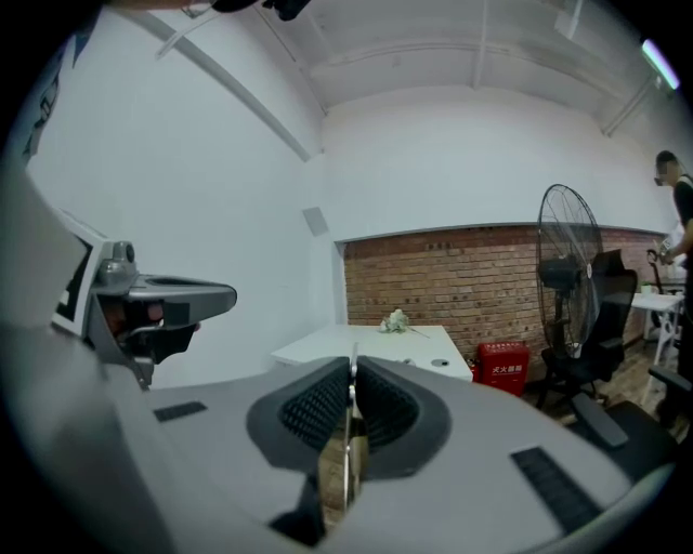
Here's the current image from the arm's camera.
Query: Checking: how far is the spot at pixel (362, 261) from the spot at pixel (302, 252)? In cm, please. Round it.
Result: They're about 51 cm apart.
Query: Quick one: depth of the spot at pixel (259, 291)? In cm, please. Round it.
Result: About 79 cm from the camera.
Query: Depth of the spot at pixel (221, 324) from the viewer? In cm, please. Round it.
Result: 58 cm.
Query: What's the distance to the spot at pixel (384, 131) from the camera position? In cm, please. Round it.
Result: Looks like 119 cm.
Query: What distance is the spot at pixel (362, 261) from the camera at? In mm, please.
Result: 1395 mm from the camera.
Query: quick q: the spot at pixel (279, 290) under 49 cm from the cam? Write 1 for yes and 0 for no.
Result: 0
